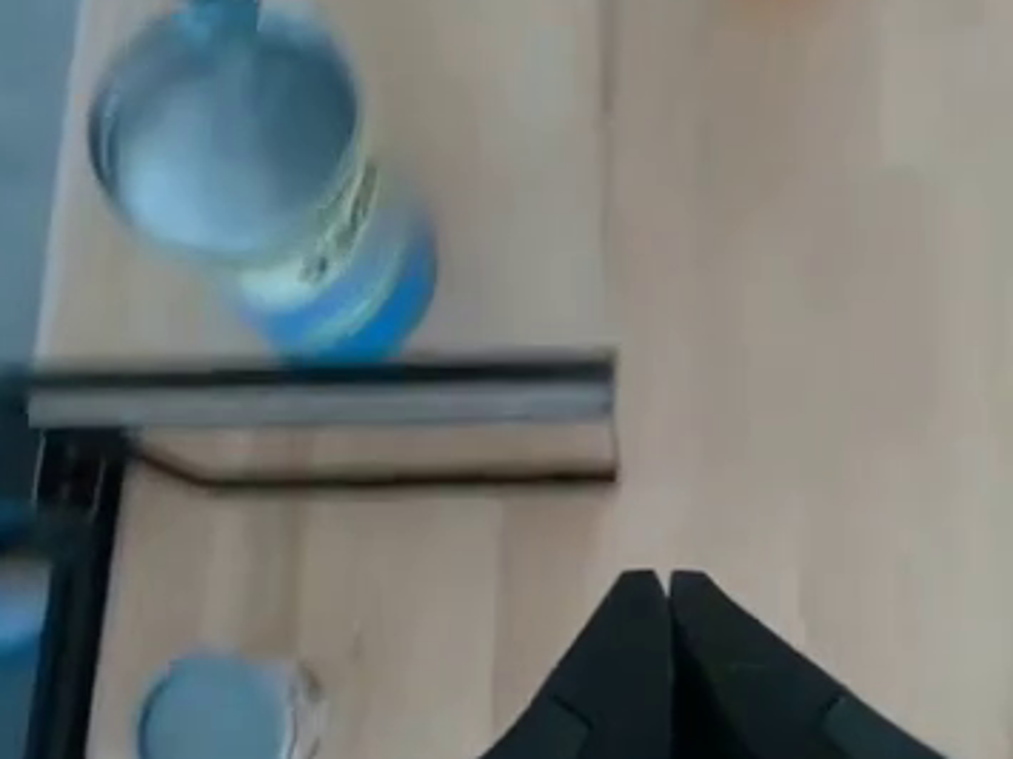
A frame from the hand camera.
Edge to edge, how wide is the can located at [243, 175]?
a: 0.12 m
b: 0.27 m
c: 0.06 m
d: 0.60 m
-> c
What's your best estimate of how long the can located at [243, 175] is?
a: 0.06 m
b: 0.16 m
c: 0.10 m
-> c
